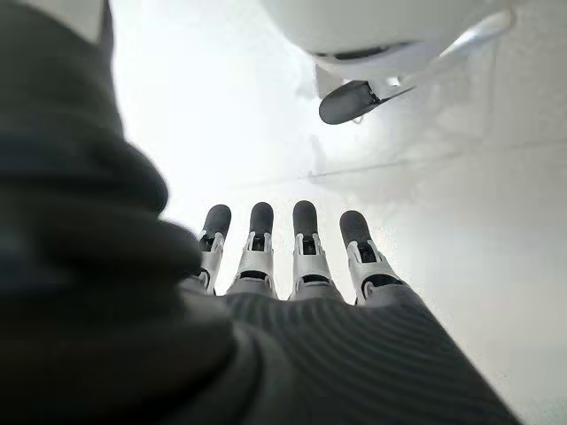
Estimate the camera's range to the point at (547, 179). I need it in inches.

14.8 in

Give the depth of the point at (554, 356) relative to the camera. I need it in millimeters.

406 mm

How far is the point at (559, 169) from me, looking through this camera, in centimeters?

36.4 cm

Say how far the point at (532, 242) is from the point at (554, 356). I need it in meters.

0.194 m

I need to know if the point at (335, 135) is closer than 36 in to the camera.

yes

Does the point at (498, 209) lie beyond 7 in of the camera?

yes

